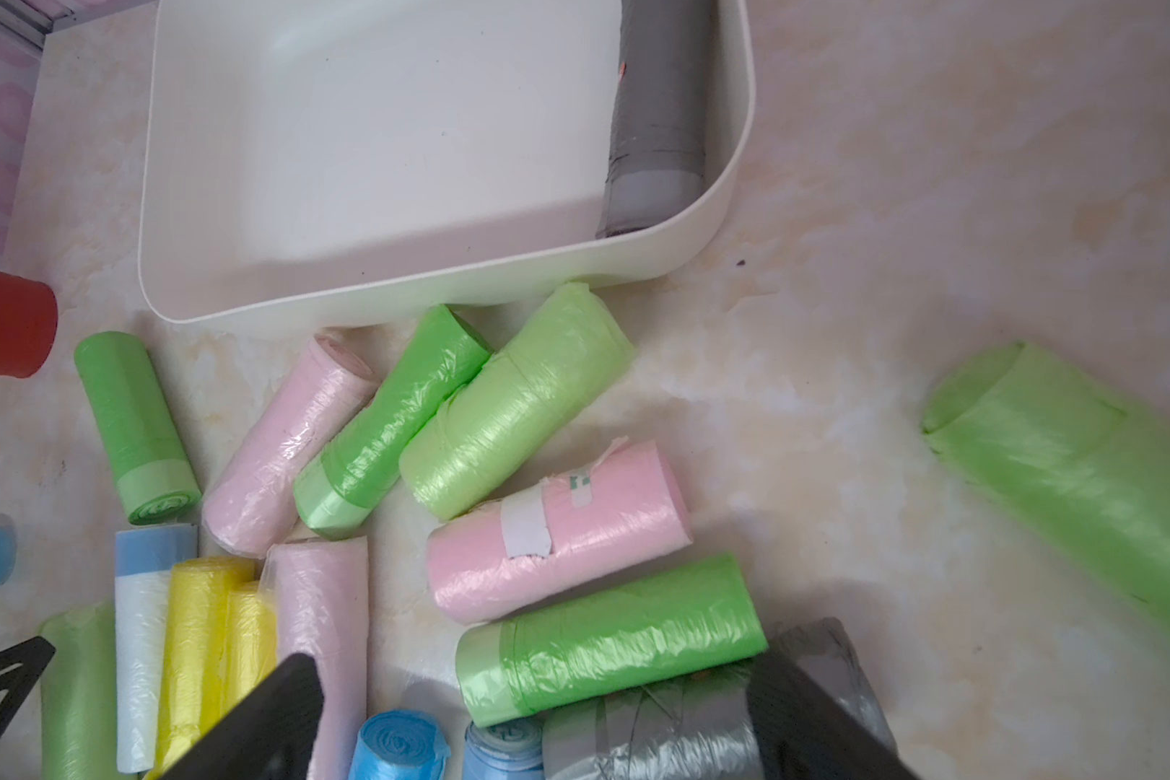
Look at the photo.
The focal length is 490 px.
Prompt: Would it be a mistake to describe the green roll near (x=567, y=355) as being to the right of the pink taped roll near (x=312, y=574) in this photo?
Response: No.

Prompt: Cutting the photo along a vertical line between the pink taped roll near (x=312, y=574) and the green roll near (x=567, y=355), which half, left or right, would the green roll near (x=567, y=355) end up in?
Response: Right.

